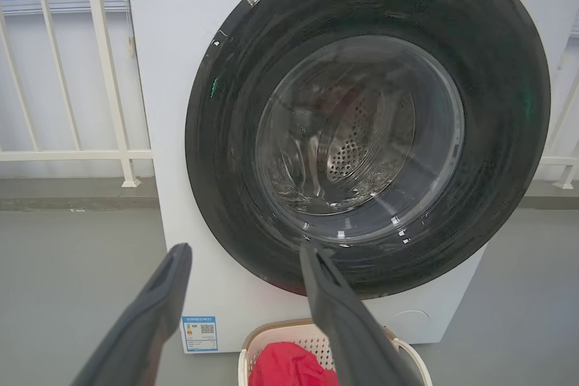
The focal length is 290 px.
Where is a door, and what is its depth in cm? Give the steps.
Position in the image: (226, 172)
Edges: (185, 149), (543, 149)
Size in the image = 543 − 185 = 358 px
True size ≈ 45.8 cm
Distance from the camera = focal length × true size / size in the image = 290 × 45.8 / 358 = 37.1 cm
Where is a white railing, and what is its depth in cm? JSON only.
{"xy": [20, 154], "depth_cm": 111.4}
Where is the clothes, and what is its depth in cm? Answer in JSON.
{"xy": [290, 379], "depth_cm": 44.1}
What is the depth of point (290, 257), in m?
0.456
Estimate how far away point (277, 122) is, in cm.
40.2
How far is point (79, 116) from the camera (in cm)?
108.6
